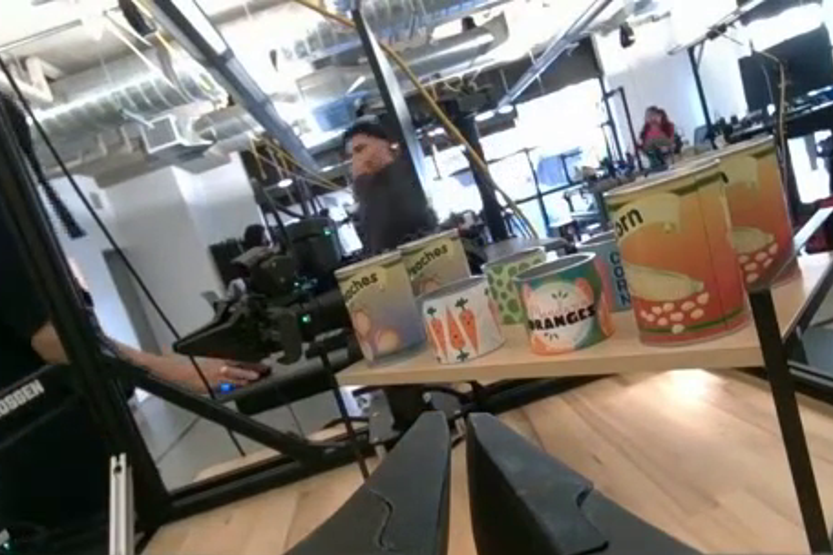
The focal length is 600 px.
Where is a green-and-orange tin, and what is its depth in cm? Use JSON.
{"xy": [569, 305], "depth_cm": 41.5}
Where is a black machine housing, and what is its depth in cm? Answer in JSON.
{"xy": [10, 406], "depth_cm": 83.5}
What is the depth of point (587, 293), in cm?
41.7
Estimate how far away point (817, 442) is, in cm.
47.5
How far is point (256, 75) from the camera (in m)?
4.325
